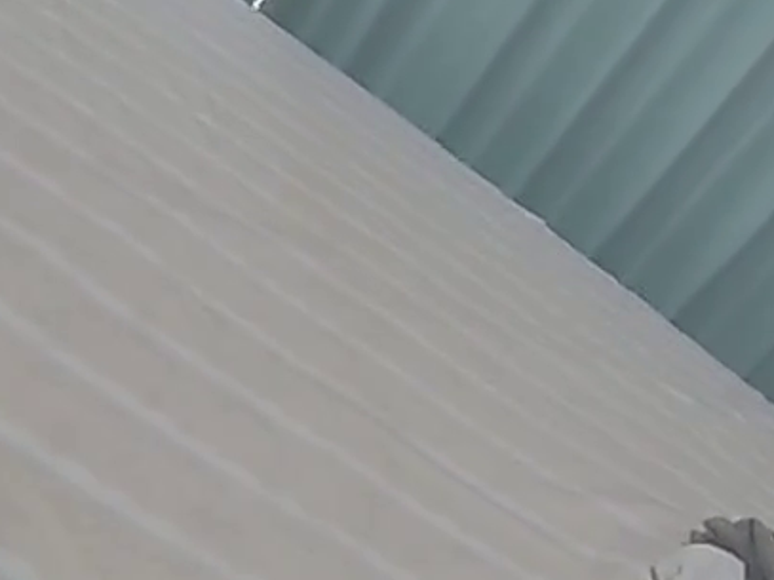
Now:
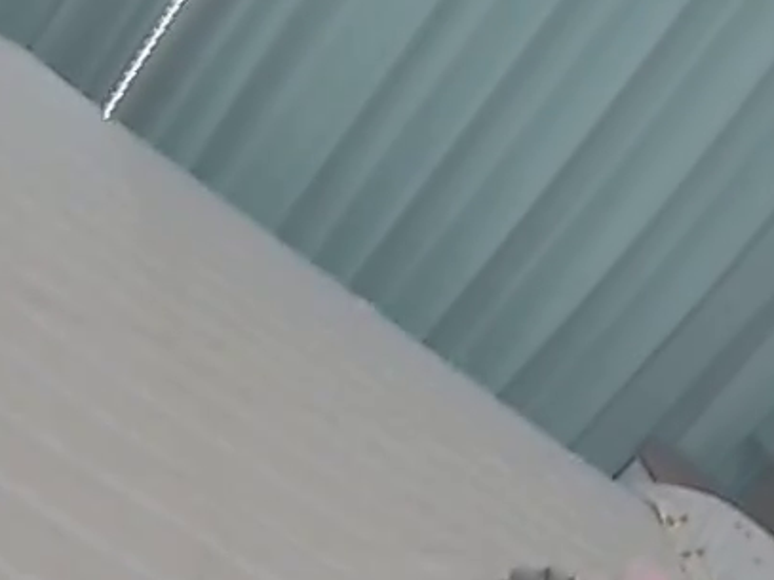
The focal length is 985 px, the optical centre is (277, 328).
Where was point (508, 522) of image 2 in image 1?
[695, 463]
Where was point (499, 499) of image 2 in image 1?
[683, 437]
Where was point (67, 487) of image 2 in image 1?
[209, 412]
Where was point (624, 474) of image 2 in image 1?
out of view
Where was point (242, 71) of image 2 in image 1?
out of view
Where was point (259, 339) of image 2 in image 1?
[424, 249]
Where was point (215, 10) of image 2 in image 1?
out of view
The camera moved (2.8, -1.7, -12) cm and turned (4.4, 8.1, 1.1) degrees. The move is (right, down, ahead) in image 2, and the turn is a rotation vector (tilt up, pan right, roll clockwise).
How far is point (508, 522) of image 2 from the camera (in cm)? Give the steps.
Same point in image 1: (695, 463)
Lens distortion: too large to triangulate
Depth by eye ~ 120.1 cm
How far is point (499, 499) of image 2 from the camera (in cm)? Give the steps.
Same point in image 1: (683, 437)
Lens distortion: too large to triangulate
Depth by eye ~ 124.8 cm
